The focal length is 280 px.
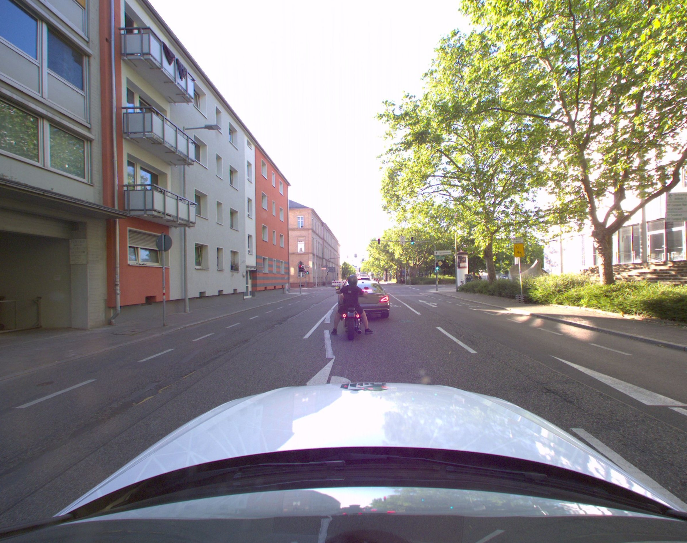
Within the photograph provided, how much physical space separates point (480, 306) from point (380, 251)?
60.7 meters

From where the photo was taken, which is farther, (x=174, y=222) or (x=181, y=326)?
(x=174, y=222)

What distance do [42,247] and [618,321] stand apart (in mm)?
18453

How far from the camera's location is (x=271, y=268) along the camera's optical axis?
26.2m

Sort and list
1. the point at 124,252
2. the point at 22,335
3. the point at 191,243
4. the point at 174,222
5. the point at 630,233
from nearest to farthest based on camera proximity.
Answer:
the point at 22,335 < the point at 124,252 < the point at 174,222 < the point at 191,243 < the point at 630,233

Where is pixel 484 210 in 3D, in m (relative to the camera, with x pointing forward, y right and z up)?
(17.77, 9.17, 3.92)

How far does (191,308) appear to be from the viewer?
1462 cm

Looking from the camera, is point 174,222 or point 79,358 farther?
point 174,222

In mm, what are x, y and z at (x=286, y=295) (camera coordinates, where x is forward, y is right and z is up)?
(26611, -5243, -2234)

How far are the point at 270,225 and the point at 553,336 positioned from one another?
77.3ft

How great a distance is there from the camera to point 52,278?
31.7 ft

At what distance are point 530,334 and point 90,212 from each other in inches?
510

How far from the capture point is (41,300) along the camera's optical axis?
9.59m

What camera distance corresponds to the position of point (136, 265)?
1094 cm

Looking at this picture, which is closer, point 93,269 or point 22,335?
point 22,335

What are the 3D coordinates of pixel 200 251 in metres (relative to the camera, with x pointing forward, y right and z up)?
(15.89, -7.79, 1.08)

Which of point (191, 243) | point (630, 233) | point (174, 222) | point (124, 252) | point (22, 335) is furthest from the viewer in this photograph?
point (630, 233)

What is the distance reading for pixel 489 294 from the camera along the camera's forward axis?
761 inches

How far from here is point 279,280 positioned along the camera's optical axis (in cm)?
2853

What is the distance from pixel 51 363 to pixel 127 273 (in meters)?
5.23

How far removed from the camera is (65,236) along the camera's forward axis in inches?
366

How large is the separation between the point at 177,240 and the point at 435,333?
39.7ft

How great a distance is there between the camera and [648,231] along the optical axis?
2025 cm
